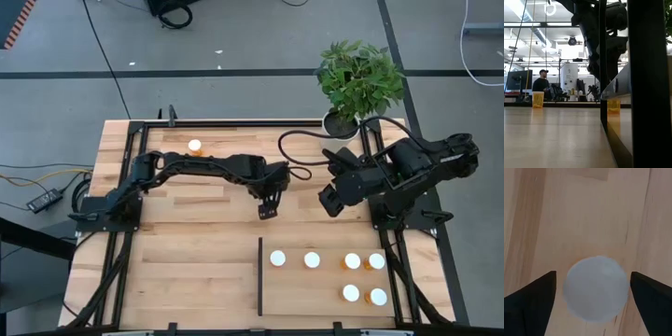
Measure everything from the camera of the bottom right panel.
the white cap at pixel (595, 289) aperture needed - 1.7 in
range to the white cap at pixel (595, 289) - 3.9 in
